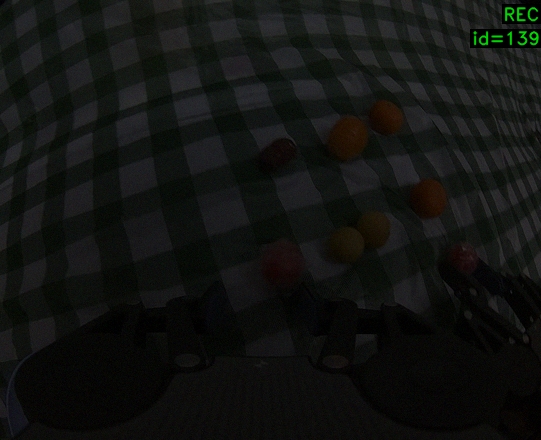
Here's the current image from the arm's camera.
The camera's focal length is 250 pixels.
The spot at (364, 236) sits 17 centimeters from the camera.
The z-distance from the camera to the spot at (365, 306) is 16 centimeters.
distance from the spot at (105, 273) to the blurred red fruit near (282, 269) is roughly 13 centimeters
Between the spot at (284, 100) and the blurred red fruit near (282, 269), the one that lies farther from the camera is the spot at (284, 100).
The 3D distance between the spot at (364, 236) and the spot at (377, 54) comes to 28 centimeters.
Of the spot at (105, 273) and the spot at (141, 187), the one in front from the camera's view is the spot at (105, 273).
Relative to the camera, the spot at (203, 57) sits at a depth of 23 centimeters.
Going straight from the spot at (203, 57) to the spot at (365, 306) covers 29 centimeters.
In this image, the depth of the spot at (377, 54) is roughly 26 centimeters.
